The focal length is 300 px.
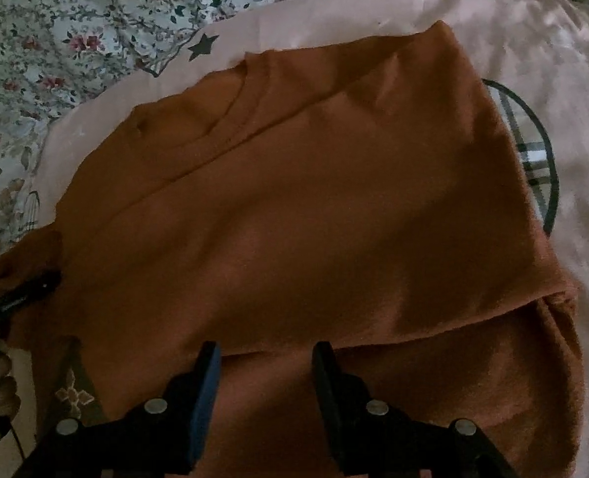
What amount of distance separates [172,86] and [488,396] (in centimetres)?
37.4

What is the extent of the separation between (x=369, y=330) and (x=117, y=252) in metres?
0.203

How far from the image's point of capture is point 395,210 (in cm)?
16.0

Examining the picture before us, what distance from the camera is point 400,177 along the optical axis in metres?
0.165

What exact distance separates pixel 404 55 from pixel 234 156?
14.7cm

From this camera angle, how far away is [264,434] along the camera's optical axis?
14.7cm

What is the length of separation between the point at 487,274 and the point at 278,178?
0.137m

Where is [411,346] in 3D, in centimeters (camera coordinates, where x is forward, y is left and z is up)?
(13.2, -5.7, -5.0)

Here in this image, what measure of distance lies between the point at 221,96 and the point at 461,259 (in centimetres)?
22.7

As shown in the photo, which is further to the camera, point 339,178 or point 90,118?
point 90,118

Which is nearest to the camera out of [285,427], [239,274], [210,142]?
[285,427]

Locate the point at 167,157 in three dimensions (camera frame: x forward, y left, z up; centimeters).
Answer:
(25.1, 11.1, 7.6)

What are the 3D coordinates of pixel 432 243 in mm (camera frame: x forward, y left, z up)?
(145, -70, -1)

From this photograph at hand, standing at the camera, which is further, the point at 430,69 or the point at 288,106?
the point at 288,106

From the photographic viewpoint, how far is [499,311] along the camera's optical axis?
0.114 m

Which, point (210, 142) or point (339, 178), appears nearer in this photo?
point (339, 178)

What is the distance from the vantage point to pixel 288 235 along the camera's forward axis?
17.9cm

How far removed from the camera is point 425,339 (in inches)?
5.12

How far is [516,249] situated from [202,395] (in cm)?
14.7

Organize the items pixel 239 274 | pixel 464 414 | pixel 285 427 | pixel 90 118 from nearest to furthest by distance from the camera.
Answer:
pixel 464 414
pixel 285 427
pixel 239 274
pixel 90 118

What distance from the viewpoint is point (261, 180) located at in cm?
20.2

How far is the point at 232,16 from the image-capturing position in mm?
286

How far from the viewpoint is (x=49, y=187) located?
1.153ft
